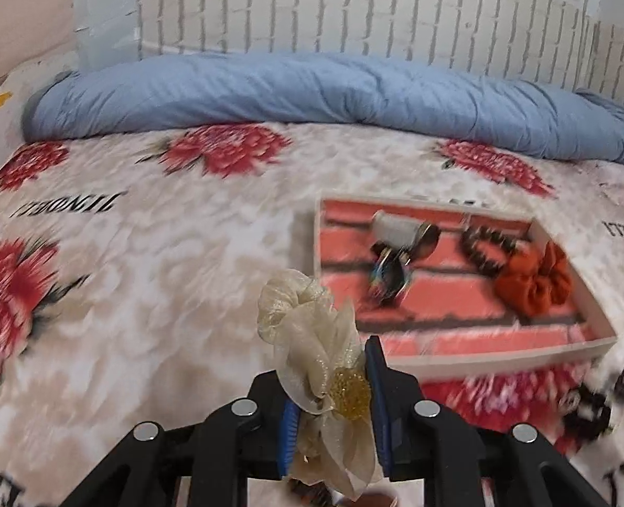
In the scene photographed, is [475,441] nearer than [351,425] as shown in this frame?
Yes

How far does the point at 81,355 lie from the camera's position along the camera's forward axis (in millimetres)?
229

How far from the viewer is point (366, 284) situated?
1.041ft

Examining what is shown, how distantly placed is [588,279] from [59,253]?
0.722 metres

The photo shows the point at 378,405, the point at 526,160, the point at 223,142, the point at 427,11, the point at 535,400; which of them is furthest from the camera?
the point at 427,11

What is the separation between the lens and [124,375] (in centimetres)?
22.2

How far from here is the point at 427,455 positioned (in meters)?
0.059

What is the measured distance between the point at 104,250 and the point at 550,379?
1.684 feet

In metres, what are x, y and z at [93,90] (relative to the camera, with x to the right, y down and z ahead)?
(-0.586, -0.433, 0.633)

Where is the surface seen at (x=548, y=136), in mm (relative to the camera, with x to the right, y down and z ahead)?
(640, -334, 675)

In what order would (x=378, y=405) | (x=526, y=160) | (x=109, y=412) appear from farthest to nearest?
(x=526, y=160) > (x=109, y=412) > (x=378, y=405)

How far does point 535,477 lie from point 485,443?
18 millimetres

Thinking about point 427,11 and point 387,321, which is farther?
point 427,11

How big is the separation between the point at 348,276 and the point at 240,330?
0.122 meters

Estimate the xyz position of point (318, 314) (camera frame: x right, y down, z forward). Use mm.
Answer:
(2, 20, 107)

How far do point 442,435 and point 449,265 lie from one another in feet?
1.049

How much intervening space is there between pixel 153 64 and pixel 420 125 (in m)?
0.726

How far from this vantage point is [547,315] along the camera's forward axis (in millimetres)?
292

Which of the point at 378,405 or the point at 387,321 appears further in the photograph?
the point at 387,321

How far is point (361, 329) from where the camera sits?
27.3 centimetres

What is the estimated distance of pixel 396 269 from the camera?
0.994 feet

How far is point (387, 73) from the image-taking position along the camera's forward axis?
715 mm

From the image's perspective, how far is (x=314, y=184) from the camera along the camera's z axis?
0.478 meters
